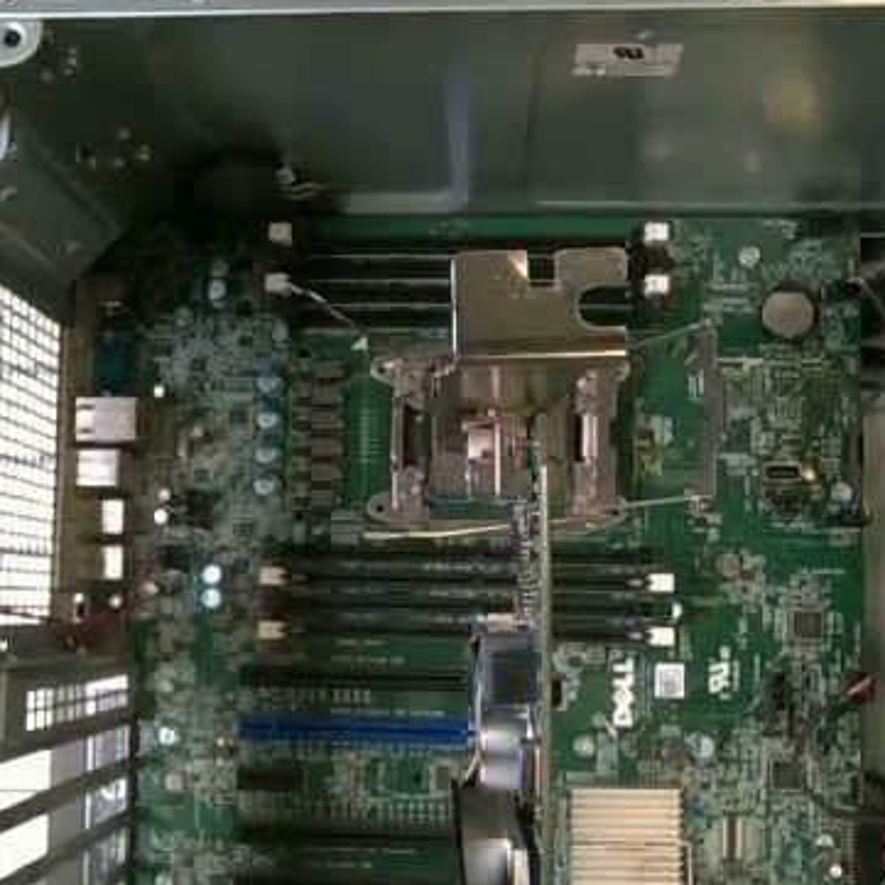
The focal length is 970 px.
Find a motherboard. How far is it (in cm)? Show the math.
Position in the image: (344, 469)
Edge pixels: (134, 618), (860, 616)
Size in the image = √((860 - 134)² + (618 - 616)²) = 726 px
Actual size ≈ 28.7 cm
Depth = focal length · actual size / size in the image = 970 · 28.7 / 726 = 38.3 cm
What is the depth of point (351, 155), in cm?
34.9
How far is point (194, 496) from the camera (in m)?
0.38
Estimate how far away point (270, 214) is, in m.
0.39
